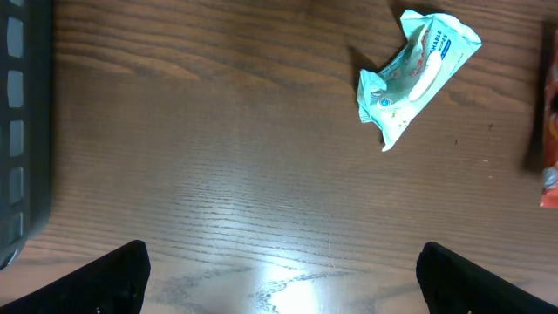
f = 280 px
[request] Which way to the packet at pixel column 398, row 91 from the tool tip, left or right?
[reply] right
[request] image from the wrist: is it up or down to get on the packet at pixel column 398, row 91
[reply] up
